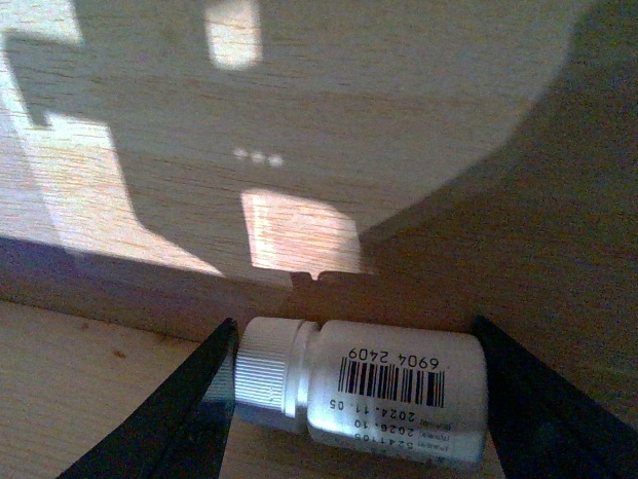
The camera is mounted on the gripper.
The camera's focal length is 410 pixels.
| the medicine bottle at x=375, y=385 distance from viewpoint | 9 cm |
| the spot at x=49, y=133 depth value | 11 cm |
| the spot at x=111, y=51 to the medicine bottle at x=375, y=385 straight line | 9 cm |
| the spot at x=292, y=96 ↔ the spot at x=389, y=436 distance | 7 cm |
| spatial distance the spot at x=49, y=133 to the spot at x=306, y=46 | 7 cm |
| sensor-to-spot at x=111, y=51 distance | 9 cm |
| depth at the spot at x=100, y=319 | 15 cm |
